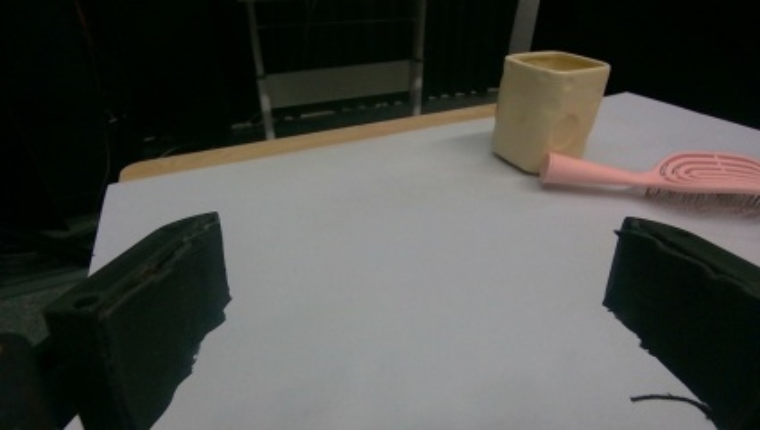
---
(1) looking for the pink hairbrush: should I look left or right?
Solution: right
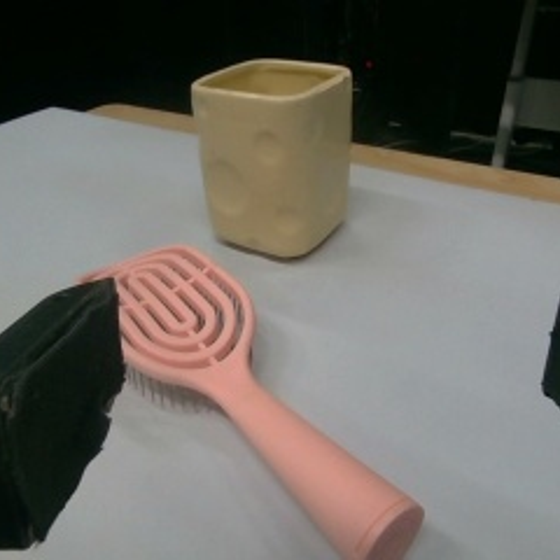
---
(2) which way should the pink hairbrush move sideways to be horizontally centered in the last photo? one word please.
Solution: right
